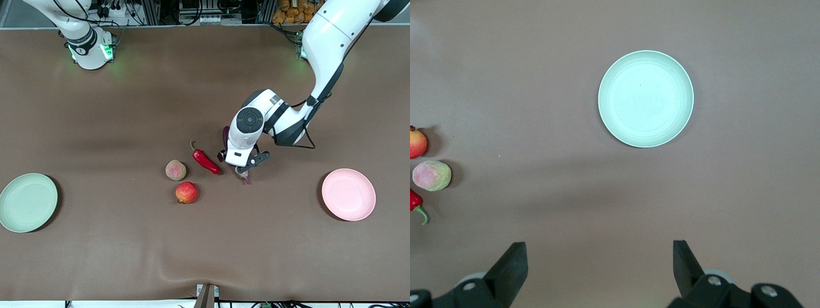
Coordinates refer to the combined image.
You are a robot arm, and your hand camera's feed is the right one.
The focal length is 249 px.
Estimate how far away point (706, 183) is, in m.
0.62
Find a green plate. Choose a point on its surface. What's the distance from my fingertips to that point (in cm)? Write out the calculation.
Where the fingertips would meet: pixel (600, 245), depth: about 16.4 cm
Green plate: pixel (646, 99), depth: about 59.9 cm
Ahead = object depth - fingertip depth = 59.9 - 16.4 = 43.5 cm
Right of the fingertips: about 8.4 cm
Down from the fingertips: about -19.5 cm
Total distance = sqrt(ahead^2 + right^2 + down^2) = sqrt(43.5^2 + 8.4^2 + (-19.5)^2) = 48.4 cm
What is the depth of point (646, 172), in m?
0.63
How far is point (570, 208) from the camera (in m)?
0.65
